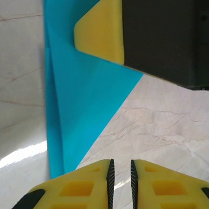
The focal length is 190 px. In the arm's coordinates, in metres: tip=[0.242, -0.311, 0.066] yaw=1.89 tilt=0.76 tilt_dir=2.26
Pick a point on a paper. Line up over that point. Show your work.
Paper: at (81, 88)
Going straight down, the gripper lands at: (75, 139)
Gap right in the picture ~ 0.005 m
Gap up in the picture ~ 0.035 m
Picture right, in the arm's axes = (cos(yaw), sin(yaw)) = (cos(1.89), sin(1.89)) = (-0.314, 0.949)
Picture up, in the arm's axes = (-sin(yaw), cos(yaw)) = (-0.949, -0.314)
Move = gap right * picture right + gap up * picture up = 0.005 * (-0.314, 0.949) + 0.035 * (-0.949, -0.314) = (-0.035, -0.006) m
New position = tip + move = (0.242, -0.311) + (-0.035, -0.006) = (0.207, -0.317) m
Distance to move = sqrt((-0.035)**2 + (-0.006)**2) = 0.036 m
Lined up to begin with (within 0.02 m)? 0.036 >= 0.02, so no
